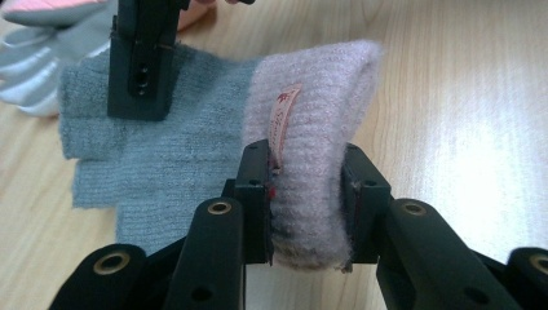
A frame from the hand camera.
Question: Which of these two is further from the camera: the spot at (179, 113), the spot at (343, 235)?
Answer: The spot at (179, 113).

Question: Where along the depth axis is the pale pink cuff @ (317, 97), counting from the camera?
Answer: ~9.7cm.

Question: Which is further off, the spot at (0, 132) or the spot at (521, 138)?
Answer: The spot at (0, 132).

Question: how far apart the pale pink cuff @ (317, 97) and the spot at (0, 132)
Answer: ~31.9cm.

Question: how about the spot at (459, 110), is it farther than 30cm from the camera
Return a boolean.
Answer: False

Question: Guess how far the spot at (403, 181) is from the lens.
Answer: ~14.8cm.

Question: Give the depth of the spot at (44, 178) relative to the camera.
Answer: ~22.2cm.

